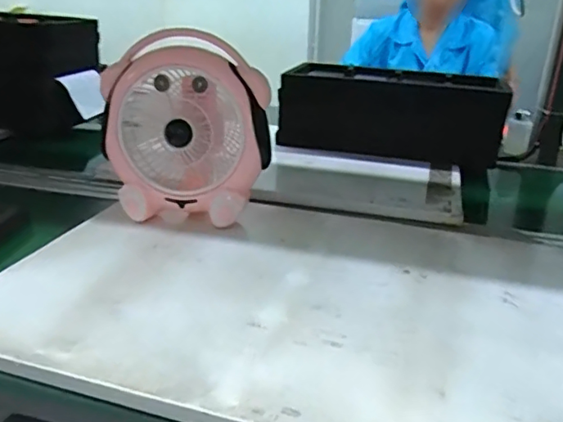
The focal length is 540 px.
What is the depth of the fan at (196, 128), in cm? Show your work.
Opposite edges: (180, 28), (180, 222)
Physical span ≈ 30.4 cm
Span in the image = 222 - 28 = 194 px
Distance from the camera = focal length × physical span / span in the image = 540 × 30.4 / 194 = 84.6 cm
